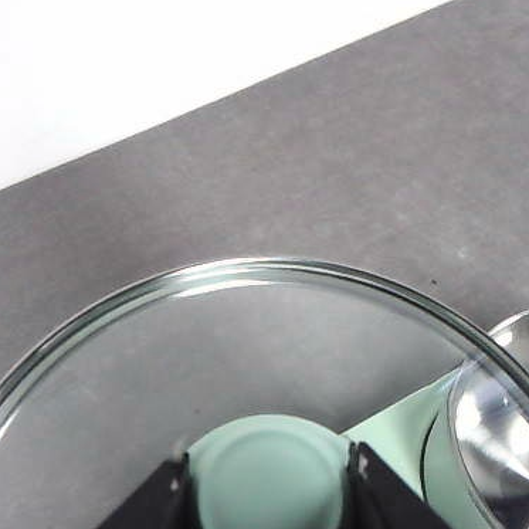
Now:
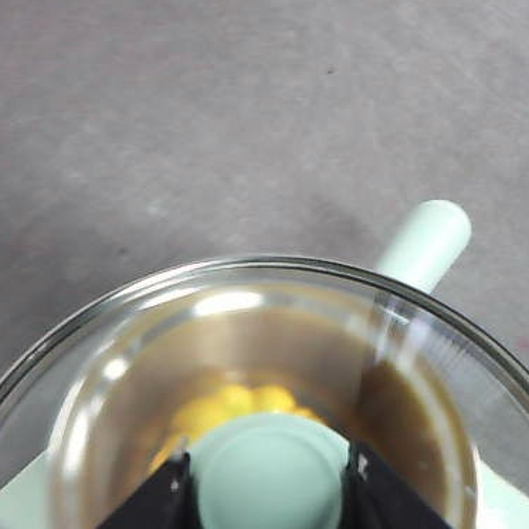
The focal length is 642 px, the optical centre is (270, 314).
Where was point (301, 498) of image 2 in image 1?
moved
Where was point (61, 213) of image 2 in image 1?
[389, 244]
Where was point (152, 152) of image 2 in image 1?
[465, 211]
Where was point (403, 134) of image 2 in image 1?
out of view
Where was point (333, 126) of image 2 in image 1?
out of view
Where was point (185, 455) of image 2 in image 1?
on the gripper
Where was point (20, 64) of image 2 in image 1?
[369, 127]
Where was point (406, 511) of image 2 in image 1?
on the gripper
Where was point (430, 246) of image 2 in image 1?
out of view
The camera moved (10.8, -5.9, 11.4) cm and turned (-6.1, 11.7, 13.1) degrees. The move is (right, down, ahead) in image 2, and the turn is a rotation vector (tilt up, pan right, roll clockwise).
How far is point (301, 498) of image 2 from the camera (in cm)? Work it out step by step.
Same point in image 1: it moved, so can't triangulate
Estimated depth ~ 10.9 cm
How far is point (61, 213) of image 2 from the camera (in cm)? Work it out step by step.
Same point in image 1: (389, 244)
Lens distortion: small
Without the rotation = (389, 244) rotated by (6.1, -11.7, -13.1) degrees = (232, 165)
Parallax in x = 232 - 61 = 171 px
Pixels from centre = 232 - 270 = -38 px
Depth = (focal length * move right - pixels from centre * move ahead) / parallax = (642 * 10.8 - (-38) * 11.4) / 171 = (6933.6 - (-433.2)) / 171 = 7366.8 / 171 = 43.1 cm
